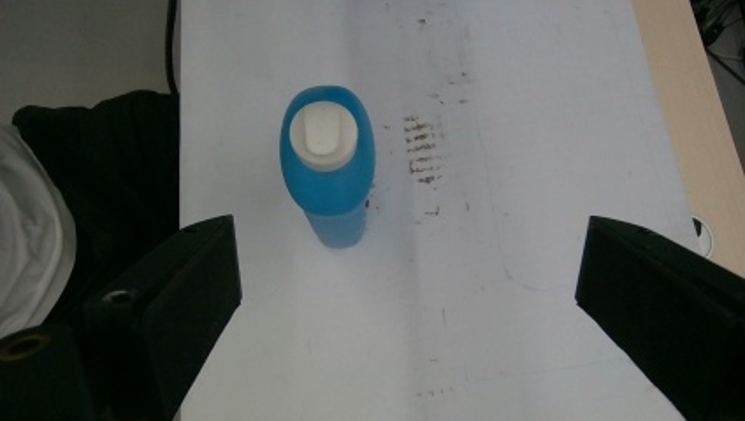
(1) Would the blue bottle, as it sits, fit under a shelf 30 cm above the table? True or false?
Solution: true
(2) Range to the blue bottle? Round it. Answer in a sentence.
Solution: Along the camera's viewing axis, the blue bottle is 17 cm out.
